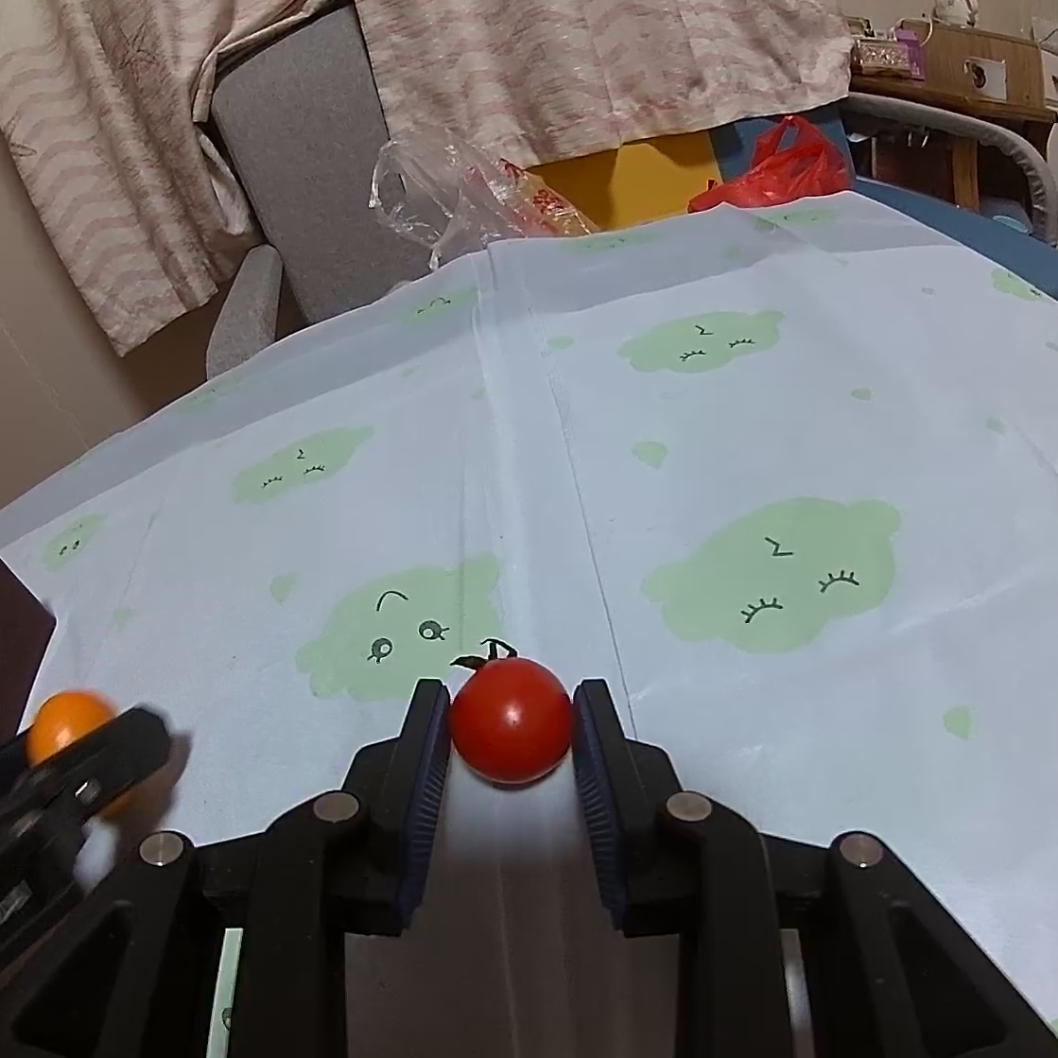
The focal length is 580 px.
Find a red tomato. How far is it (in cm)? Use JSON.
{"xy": [509, 719], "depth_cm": 11.1}
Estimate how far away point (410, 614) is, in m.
0.166
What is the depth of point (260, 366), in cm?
34.7
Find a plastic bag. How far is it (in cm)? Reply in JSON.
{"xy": [807, 168], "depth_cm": 53.0}
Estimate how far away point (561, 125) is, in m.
0.679
